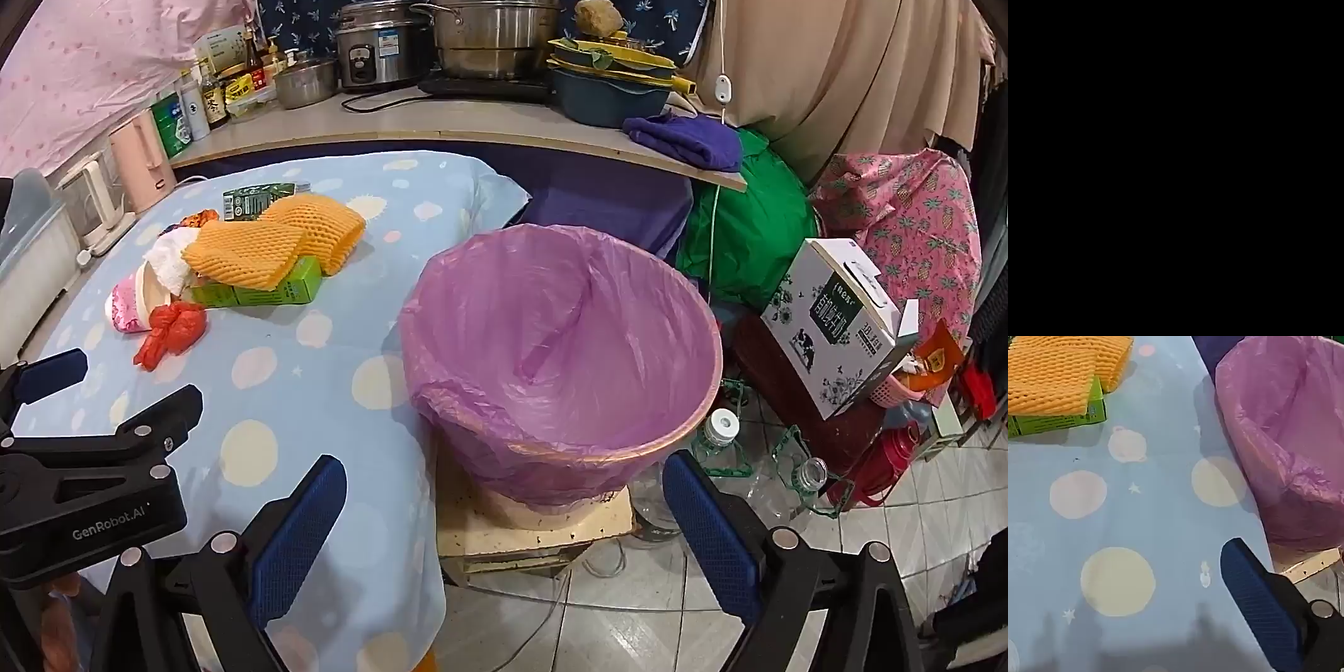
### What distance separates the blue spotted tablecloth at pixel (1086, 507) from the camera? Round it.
Approx. 25 cm

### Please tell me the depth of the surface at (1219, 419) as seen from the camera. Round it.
Approx. 31 cm

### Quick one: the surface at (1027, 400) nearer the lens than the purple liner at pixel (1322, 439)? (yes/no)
Yes

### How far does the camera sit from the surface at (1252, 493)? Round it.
Approx. 28 cm

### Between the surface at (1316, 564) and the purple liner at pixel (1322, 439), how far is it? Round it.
Approx. 19 cm

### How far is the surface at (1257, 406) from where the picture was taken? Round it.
Approx. 41 cm

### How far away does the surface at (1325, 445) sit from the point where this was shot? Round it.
Approx. 43 cm

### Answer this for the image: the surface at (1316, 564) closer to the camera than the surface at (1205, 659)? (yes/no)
No

